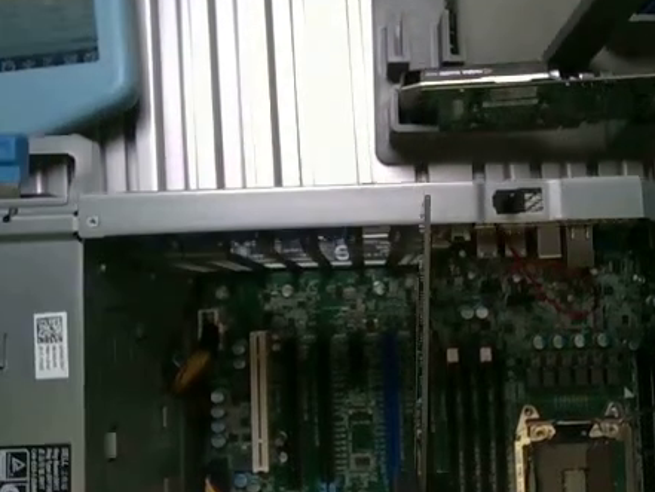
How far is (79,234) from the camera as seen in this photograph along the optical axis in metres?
0.236

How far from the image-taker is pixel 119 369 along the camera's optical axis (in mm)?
268

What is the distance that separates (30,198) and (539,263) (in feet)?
0.944

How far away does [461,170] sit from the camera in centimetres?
40.1

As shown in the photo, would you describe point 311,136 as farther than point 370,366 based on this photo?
Yes

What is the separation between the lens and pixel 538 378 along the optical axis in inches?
14.14

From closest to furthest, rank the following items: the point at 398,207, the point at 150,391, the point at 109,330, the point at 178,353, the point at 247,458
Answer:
1. the point at 398,207
2. the point at 109,330
3. the point at 150,391
4. the point at 178,353
5. the point at 247,458

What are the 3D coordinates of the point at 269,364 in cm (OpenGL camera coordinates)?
(-3.6, -7.5, -36.8)

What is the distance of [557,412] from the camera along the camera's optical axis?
35.9 cm

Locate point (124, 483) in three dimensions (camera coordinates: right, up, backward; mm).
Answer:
(-91, -107, -264)

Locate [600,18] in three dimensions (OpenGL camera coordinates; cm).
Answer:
(15.3, 12.8, -32.0)

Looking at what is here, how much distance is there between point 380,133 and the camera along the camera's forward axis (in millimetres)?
405

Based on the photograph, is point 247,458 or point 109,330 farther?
point 247,458

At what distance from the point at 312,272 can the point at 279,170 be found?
7.8cm

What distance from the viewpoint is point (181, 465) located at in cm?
33.9

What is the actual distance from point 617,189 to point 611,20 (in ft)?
0.492

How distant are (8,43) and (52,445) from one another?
280 millimetres

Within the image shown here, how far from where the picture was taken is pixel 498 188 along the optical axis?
22.8 centimetres

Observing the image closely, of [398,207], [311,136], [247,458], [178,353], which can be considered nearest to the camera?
[398,207]

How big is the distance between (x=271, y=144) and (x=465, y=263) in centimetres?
15.6

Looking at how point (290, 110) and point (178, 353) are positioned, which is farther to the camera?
point (290, 110)

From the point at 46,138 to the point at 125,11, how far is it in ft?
0.503

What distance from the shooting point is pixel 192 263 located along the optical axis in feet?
1.007
